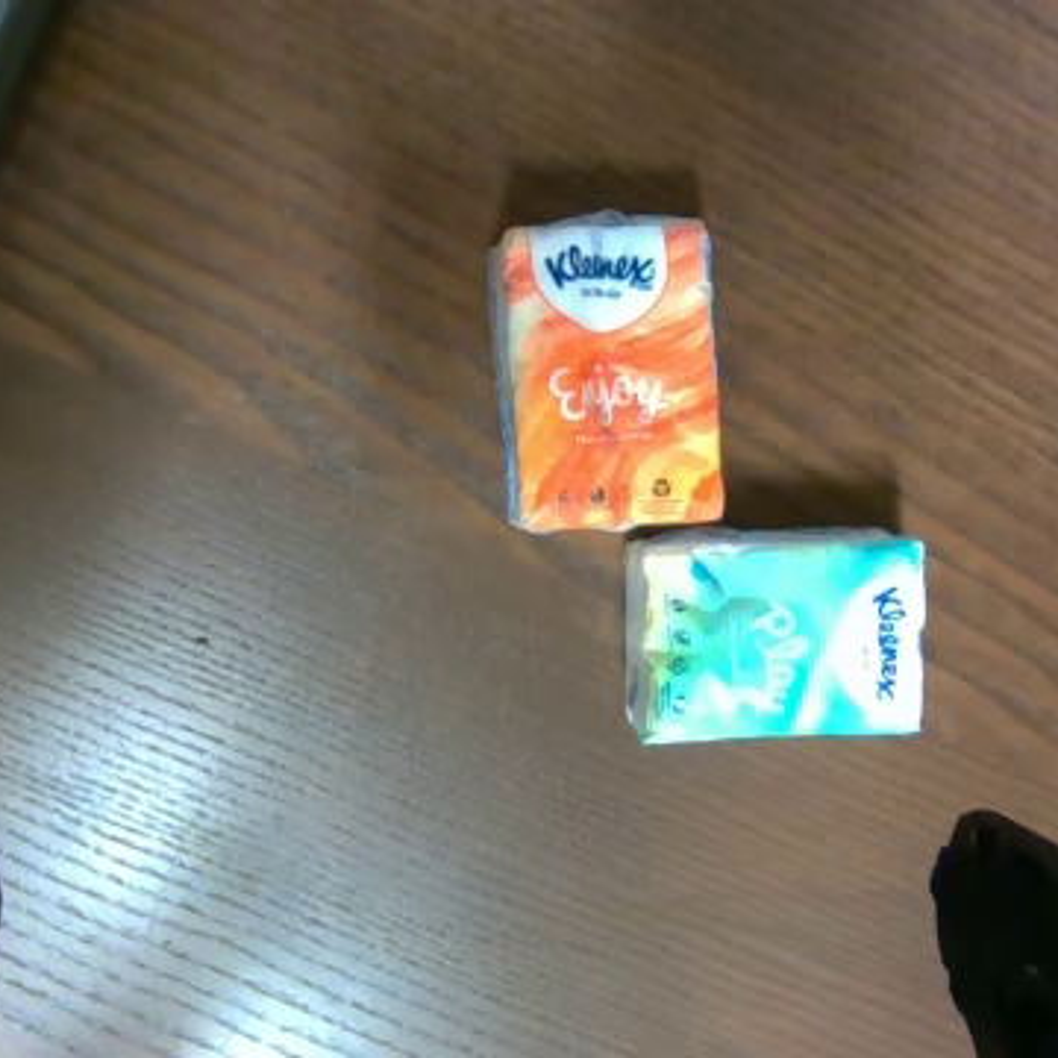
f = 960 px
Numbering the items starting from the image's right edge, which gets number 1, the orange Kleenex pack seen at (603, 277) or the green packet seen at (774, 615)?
The green packet

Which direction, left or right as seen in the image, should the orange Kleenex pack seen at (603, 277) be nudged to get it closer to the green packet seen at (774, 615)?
Right

